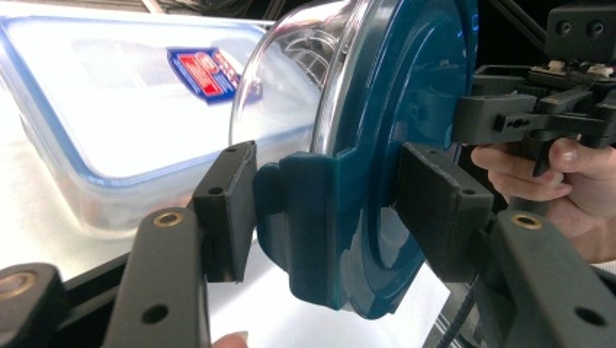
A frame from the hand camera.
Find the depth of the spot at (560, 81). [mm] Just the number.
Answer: 202
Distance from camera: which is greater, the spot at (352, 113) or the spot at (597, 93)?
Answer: spot at (597, 93)
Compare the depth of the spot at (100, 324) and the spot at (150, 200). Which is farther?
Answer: spot at (150, 200)
